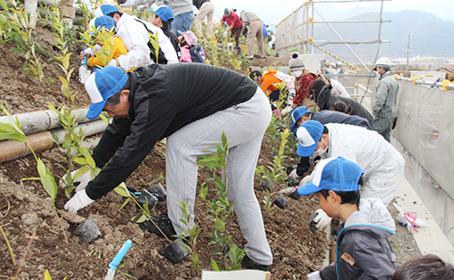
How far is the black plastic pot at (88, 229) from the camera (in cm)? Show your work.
Endpoints: (78, 237), (96, 225)
Actual span ≈ 12.7 cm
Apparent span = √((96 − 78)² + (237 − 225)²) = 22 px
Focal length ≈ 290 px
Distance = focal length × actual span ÷ apparent span = 290 × 12.7 ÷ 22 = 167.4 cm
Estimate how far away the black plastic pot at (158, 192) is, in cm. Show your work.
Endpoints: (151, 186), (165, 200)
Actual span ≈ 15.7 cm
Apparent span = √((165 − 151)² + (200 − 186)²) = 20 px
Distance = focal length × actual span ÷ apparent span = 290 × 15.7 ÷ 20 = 227.7 cm
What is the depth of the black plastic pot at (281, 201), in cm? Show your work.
Endpoints: (276, 197), (286, 205)
Actual span ≈ 13.3 cm
Apparent span = √((286 − 276)² + (205 − 197)²) = 13 px
Distance = focal length × actual span ÷ apparent span = 290 × 13.3 ÷ 13 = 296.7 cm
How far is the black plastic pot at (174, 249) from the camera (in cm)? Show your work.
Endpoints: (164, 256), (183, 240)
Actual span ≈ 15.5 cm
Apparent span = √((183 − 164)² + (256 − 240)²) = 25 px
Distance = focal length × actual span ÷ apparent span = 290 × 15.5 ÷ 25 = 179.8 cm
